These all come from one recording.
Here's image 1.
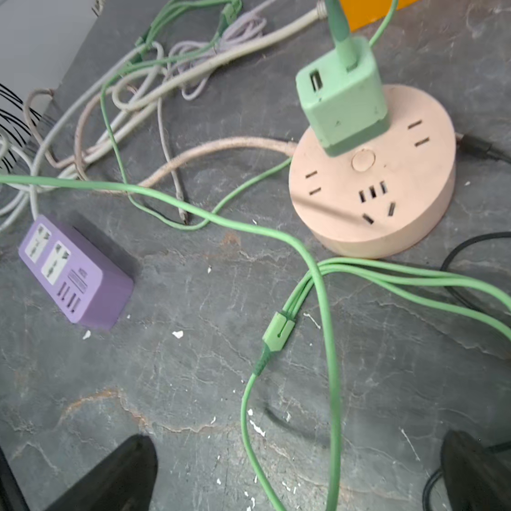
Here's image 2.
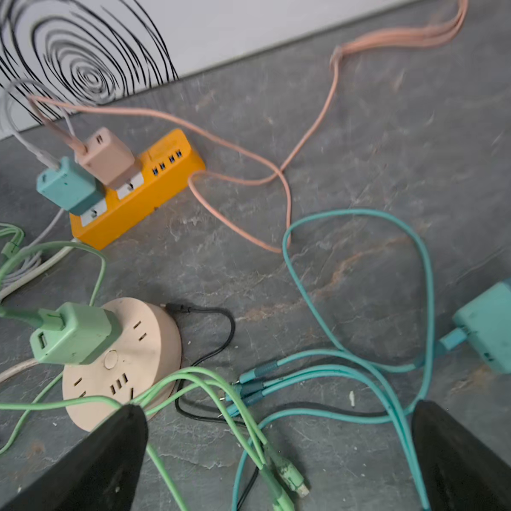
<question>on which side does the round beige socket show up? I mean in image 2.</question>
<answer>Left</answer>
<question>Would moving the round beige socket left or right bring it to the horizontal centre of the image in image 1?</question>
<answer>Left</answer>
